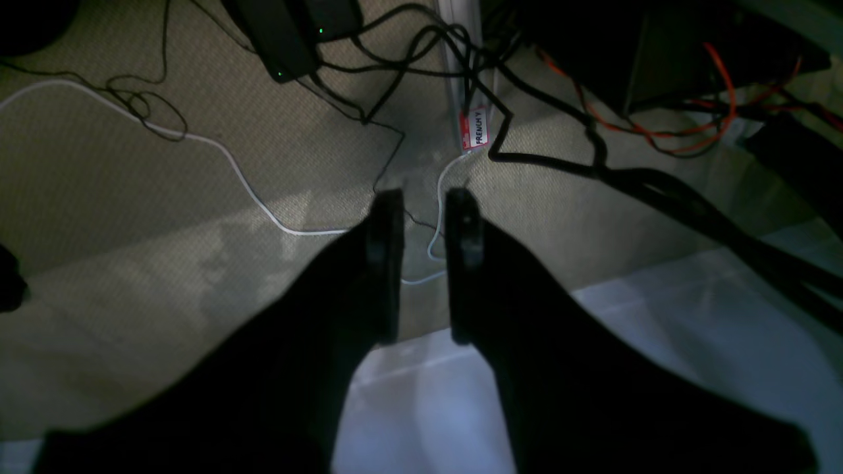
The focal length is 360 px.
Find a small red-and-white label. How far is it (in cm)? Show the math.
Location: (472, 124)
Opposite edges: (472, 110), (476, 147)
Apparent size = √((476 − 472)² + (147 − 110)²) = 37 px
Real size ≈ 5.0 cm
Distance = focal length × real size ÷ apparent size = 360 × 5.0 ÷ 37 = 48.6 cm
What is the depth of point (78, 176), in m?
0.427
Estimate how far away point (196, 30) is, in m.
0.350
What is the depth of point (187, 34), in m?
0.350
